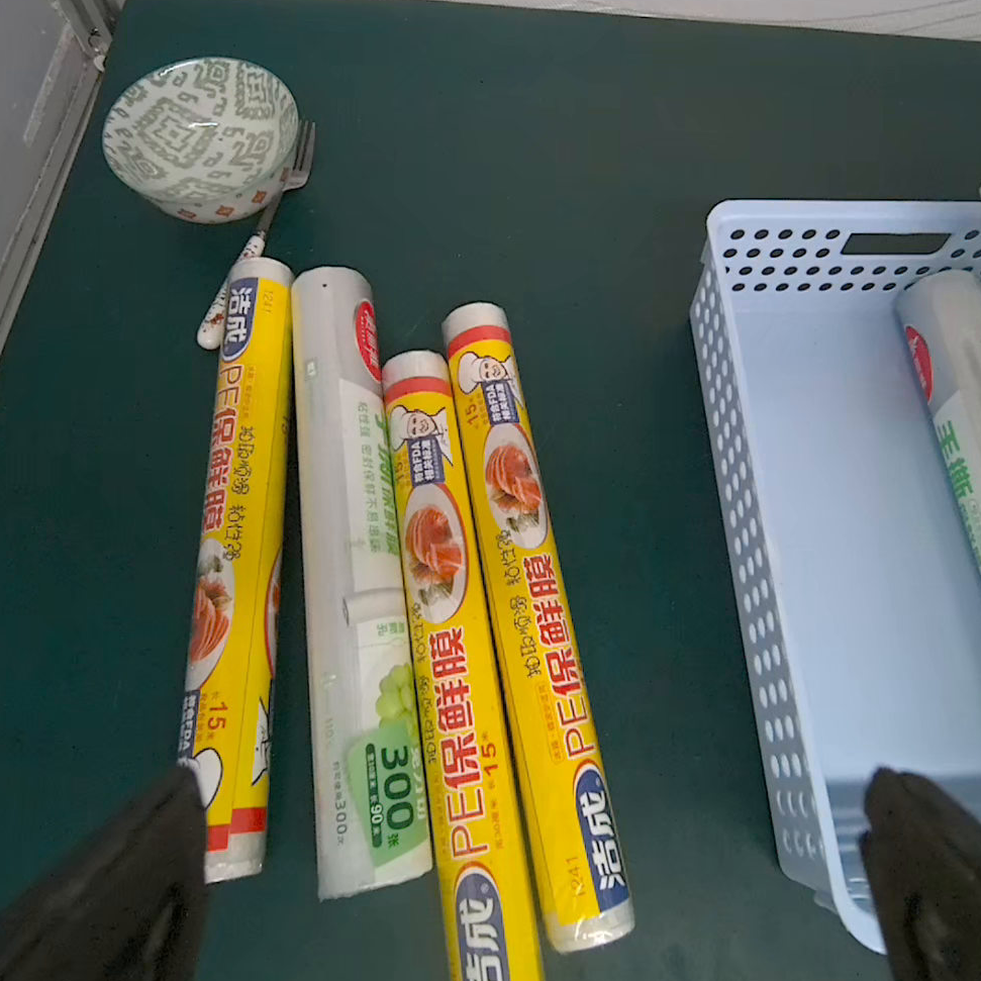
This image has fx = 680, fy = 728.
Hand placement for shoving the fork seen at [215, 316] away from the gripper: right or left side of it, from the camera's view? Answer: right
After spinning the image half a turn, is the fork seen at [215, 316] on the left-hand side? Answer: no
